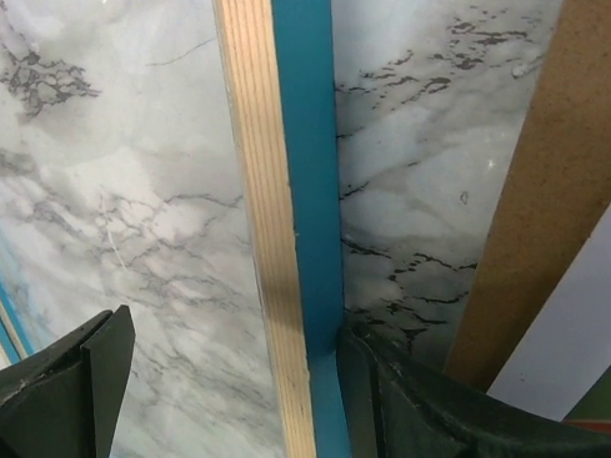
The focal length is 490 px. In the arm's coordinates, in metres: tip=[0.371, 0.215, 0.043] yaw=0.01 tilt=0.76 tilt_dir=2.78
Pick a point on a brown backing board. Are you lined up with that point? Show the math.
Brown backing board: at (584, 134)
Going straight down, the gripper lands at: (282, 293)
Gap right in the picture ~ 0.068 m
Gap up in the picture ~ 0.071 m
Picture right, in the arm's axes = (cos(yaw), sin(yaw)) = (cos(0.01), sin(0.01)) = (1.000, 0.010)
Picture up, in the arm's axes = (-sin(yaw), cos(yaw)) = (-0.010, 1.000)
Move = gap right * picture right + gap up * picture up = 0.068 * (1.000, 0.010) + 0.071 * (-0.010, 1.000) = (0.067, 0.072) m
New position = tip + move = (0.371, 0.215) + (0.067, 0.072) = (0.438, 0.287) m
Distance to move = sqrt(0.067**2 + 0.072**2) = 0.098 m
Lined up (within 0.02 m)? 0.098 >= 0.02, so no
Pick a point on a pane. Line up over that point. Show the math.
Pane: at (66, 82)
Going straight down, the gripper lands at: (282, 293)
Gap right in the picture ~ -0.103 m
Gap up in the picture ~ 0.053 m
Picture right, in the arm's axes = (cos(yaw), sin(yaw)) = (cos(0.01), sin(0.01)) = (1.000, 0.010)
Picture up, in the arm's axes = (-sin(yaw), cos(yaw)) = (-0.010, 1.000)
Move = gap right * picture right + gap up * picture up = -0.103 * (1.000, 0.010) + 0.053 * (-0.010, 1.000) = (-0.104, 0.052) m
New position = tip + move = (0.371, 0.215) + (-0.104, 0.052) = (0.267, 0.267) m
Distance to move = sqrt((-0.104)**2 + 0.052**2) = 0.116 m
Lined up already (within 0.02 m)? 0.116 >= 0.02, so no
